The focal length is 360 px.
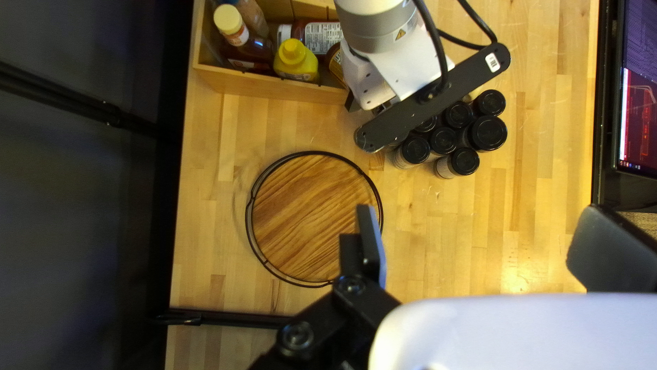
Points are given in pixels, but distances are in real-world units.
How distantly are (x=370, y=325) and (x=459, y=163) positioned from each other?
1.688 feet

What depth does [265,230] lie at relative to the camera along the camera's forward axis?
649mm

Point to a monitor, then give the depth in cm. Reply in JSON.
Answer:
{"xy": [640, 116], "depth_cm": 67.8}

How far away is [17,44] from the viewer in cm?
51.3

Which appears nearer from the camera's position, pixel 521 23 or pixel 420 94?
pixel 420 94

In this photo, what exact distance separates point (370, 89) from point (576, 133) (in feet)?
1.588

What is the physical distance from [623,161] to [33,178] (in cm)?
99.2

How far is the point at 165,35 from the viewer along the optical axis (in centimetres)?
89.0

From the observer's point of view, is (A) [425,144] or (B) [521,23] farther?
(B) [521,23]

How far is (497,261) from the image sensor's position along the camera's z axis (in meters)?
0.666

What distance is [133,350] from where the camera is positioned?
80.7cm

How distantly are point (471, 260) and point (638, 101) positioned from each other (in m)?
0.435

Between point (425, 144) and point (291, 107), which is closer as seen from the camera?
point (425, 144)

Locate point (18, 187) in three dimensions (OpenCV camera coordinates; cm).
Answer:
(-44.8, -0.6, 52.2)

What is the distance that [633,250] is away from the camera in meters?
0.120

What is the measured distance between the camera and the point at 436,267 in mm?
666

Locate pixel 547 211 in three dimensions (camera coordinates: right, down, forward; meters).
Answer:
(0.409, 0.036, 0.666)

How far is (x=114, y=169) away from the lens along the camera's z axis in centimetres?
72.3
